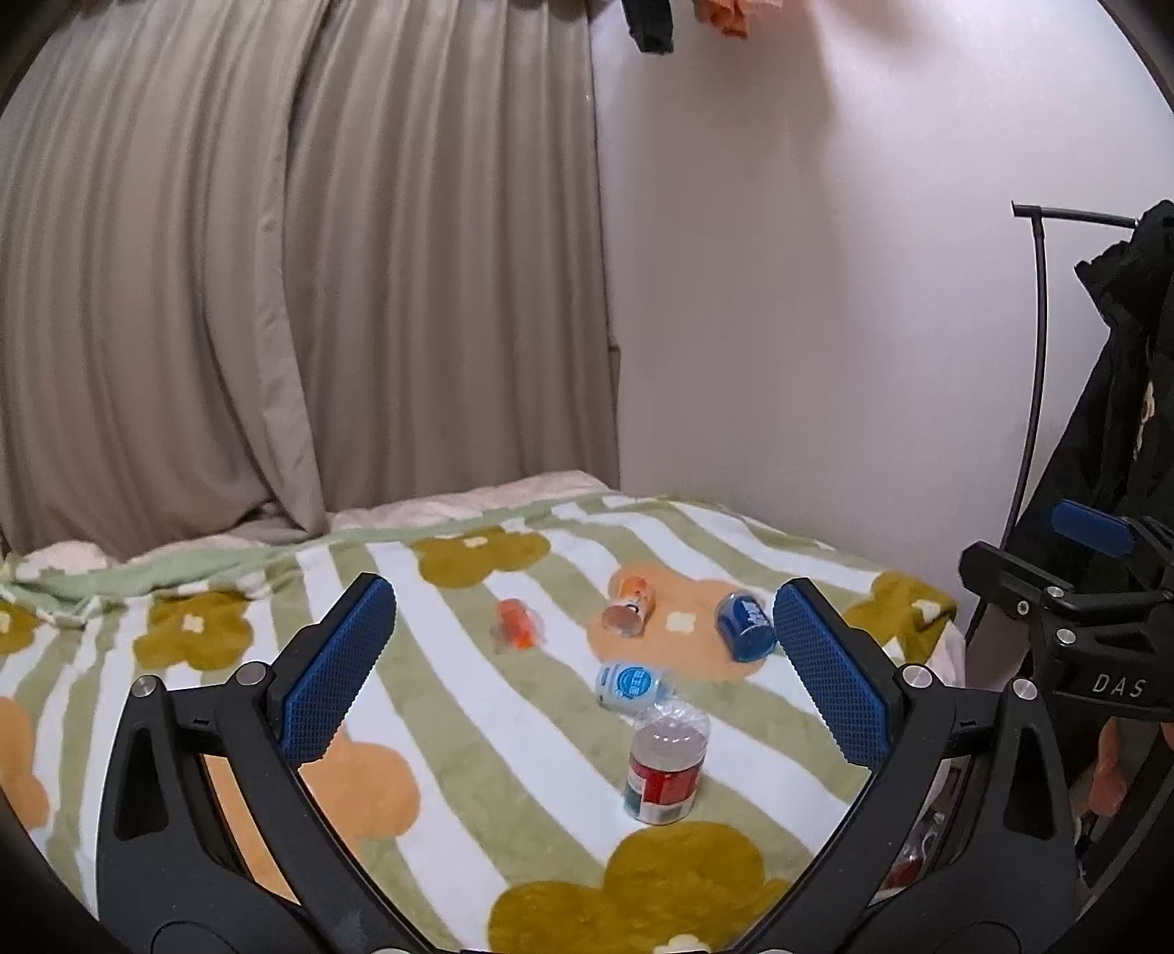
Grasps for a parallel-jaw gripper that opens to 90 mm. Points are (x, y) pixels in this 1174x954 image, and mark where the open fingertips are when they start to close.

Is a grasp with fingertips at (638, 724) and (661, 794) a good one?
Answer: Yes

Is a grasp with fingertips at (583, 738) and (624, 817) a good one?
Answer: No

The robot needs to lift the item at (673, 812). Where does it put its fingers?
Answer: [[619, 745], [720, 762]]

